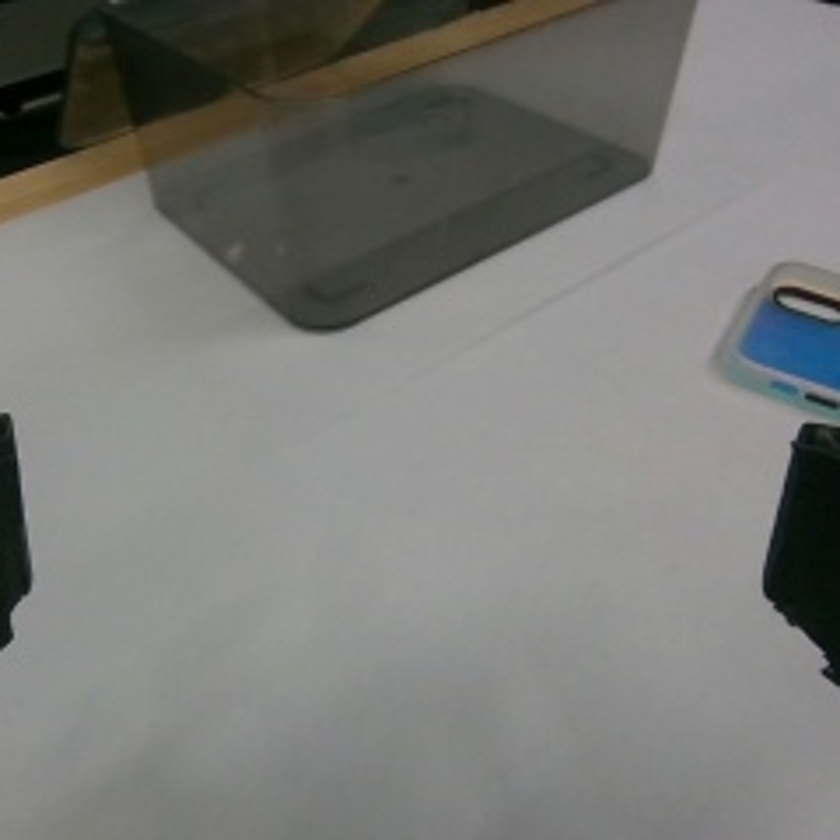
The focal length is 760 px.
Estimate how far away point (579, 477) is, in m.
0.258
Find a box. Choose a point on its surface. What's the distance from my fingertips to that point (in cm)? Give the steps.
Where the fingertips would meet: at (390, 471), depth ≈ 11.4 cm
Box: at (372, 134), depth ≈ 27.3 cm
Ahead = object depth - fingertip depth = 27.3 - 11.4 = 15.9 cm
Right of the fingertips ≈ 0.7 cm
Down from the fingertips ≈ -11.0 cm
Straight-line distance = √(ahead² + right² + down²) = √(15.9² + 0.7² + (-11.0)²) = 19.3 cm
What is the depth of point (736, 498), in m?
0.246
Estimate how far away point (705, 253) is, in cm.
34.3
